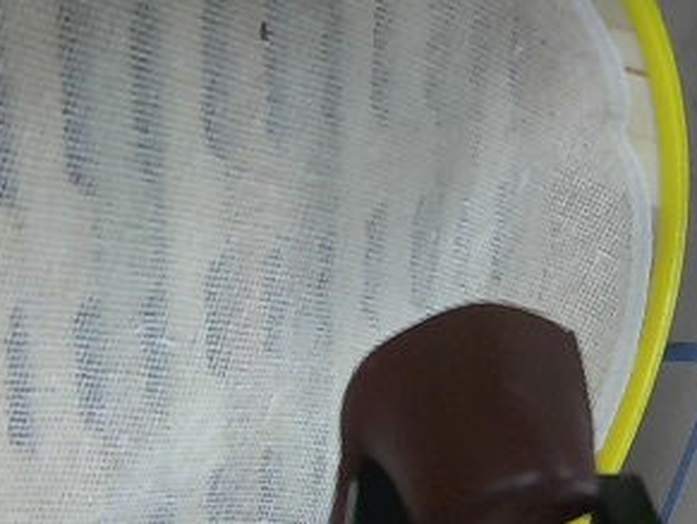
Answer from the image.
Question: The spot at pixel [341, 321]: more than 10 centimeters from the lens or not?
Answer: yep

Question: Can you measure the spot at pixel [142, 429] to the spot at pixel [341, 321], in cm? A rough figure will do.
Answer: Close to 5 centimeters.

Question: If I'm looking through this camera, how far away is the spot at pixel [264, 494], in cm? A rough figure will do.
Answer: Depth: 26 centimeters.

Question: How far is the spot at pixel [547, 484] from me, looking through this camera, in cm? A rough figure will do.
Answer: Its depth is about 15 centimeters.

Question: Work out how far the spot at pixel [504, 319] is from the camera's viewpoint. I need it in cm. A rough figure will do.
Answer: 17 centimeters from the camera.

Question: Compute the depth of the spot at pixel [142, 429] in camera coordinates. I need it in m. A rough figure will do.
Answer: Depth: 0.23 meters.

